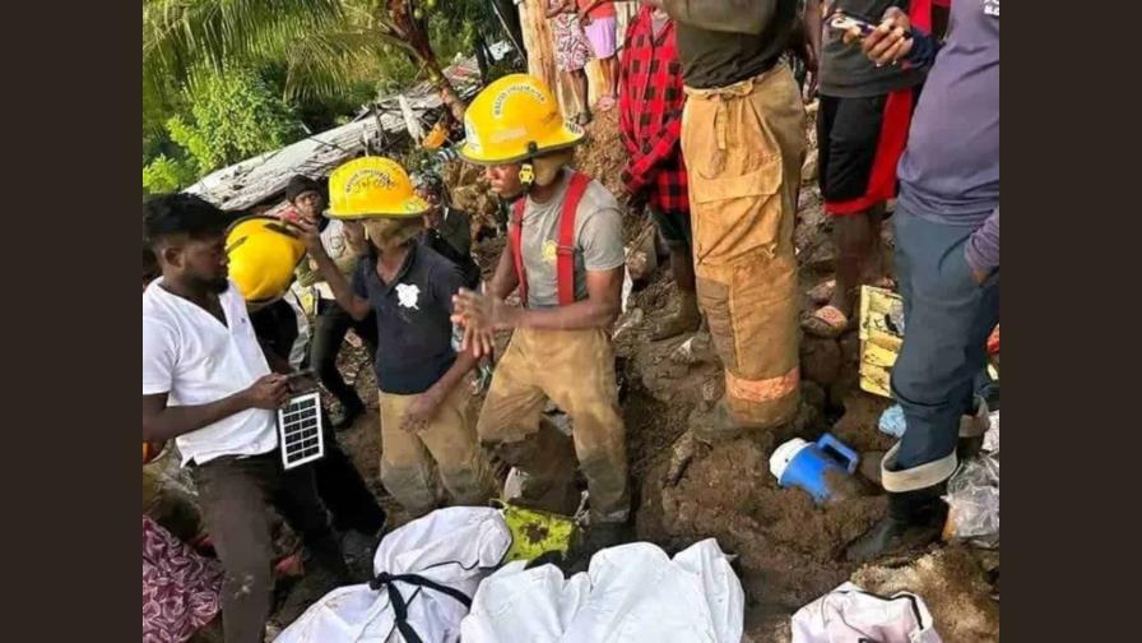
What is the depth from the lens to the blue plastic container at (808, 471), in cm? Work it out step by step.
Edge pixels: (768, 465), (857, 465)
Real span parallel to the image plane ≈ 33.0 cm
Span in the image = 857 − 768 = 89 px
Focal length ≈ 850 px
Distance = focal length × real span ÷ span in the image = 850 × 33.0 ÷ 89 = 315.2 cm
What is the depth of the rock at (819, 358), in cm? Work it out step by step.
Edge pixels: (822, 338), (822, 385)
Real span parallel to the image plane ≈ 19.2 cm
Span in the image = 385 − 338 = 47 px
Distance = focal length × real span ÷ span in the image = 850 × 19.2 ÷ 47 = 347.2 cm
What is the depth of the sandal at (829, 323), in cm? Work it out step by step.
Edge pixels: (801, 322), (851, 322)
Real span parallel to the image plane ≈ 20.8 cm
Span in the image = 851 − 801 = 50 px
Distance = focal length × real span ÷ span in the image = 850 × 20.8 ÷ 50 = 353.6 cm
